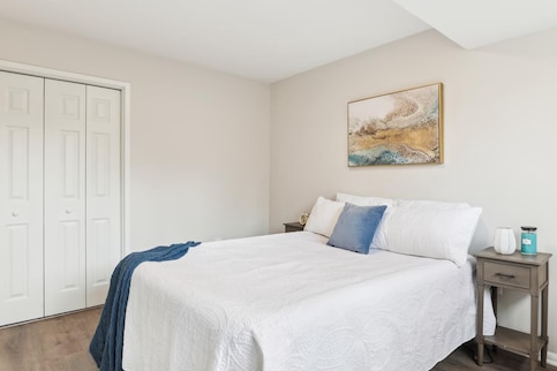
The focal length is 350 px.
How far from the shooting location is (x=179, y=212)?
3827mm

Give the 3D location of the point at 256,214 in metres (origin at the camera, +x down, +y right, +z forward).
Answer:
(0.37, -0.27, 4.45)

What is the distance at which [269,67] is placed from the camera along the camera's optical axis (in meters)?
3.86

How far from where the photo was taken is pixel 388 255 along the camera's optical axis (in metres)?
2.39

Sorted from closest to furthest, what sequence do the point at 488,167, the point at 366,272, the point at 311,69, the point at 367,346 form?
1. the point at 367,346
2. the point at 366,272
3. the point at 488,167
4. the point at 311,69

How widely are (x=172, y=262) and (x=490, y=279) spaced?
1.98m

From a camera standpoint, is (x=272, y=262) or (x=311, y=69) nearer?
(x=272, y=262)

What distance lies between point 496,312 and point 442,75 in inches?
72.7

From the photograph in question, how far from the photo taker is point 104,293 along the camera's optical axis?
3470mm

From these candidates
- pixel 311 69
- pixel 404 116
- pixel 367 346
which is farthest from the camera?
pixel 311 69

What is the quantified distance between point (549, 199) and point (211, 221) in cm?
318

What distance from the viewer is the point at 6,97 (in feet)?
9.66

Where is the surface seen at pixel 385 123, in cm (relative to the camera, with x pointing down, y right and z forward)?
(-56, 98, 309)

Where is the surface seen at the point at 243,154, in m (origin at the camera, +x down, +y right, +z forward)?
(-0.38, -0.42, 4.32)

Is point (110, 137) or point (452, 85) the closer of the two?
point (452, 85)

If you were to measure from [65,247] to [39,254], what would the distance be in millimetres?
186

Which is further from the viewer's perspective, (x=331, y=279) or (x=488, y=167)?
(x=488, y=167)

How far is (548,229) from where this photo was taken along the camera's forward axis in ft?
7.22

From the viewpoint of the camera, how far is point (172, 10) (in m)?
2.61

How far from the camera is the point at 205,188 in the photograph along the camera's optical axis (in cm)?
400

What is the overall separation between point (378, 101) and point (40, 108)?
296 cm

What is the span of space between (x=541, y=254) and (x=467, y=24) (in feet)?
5.11

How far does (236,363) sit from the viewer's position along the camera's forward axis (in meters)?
1.27
